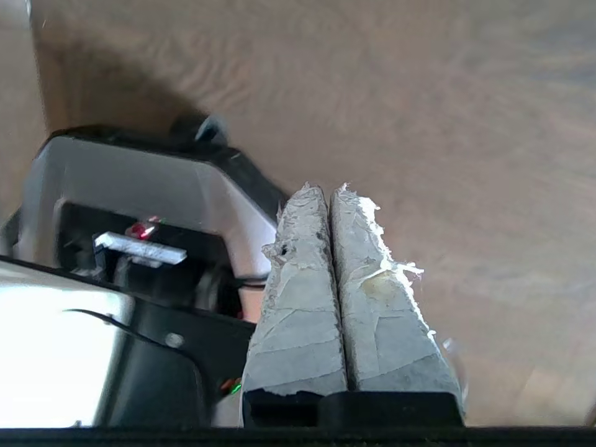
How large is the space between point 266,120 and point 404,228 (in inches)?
12.43

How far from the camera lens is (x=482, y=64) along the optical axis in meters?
0.59

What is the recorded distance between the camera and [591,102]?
574mm

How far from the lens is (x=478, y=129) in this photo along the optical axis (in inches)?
24.69

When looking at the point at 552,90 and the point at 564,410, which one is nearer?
the point at 552,90

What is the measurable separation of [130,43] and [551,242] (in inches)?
31.88

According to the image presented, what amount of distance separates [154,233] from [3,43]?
558 millimetres

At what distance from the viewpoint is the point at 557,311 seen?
0.73 meters

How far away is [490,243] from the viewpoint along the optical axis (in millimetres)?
702

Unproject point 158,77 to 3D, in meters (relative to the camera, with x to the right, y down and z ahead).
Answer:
(-0.258, -0.268, 0.732)

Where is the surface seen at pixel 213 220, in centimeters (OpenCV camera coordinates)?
(-11.5, -0.3, 53.6)

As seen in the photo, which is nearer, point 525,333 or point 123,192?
point 123,192

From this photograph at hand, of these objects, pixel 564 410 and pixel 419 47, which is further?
pixel 564 410

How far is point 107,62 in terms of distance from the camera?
29.37 inches

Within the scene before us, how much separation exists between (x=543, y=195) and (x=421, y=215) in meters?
0.19

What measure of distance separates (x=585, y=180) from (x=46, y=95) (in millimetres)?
991

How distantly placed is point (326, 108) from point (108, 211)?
38.1 centimetres

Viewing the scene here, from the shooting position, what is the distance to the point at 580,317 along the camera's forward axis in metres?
0.72

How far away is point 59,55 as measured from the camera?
2.507ft

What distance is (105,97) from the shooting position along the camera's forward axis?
2.553 feet

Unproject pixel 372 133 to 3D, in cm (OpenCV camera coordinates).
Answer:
(12.2, -14.9, 67.3)
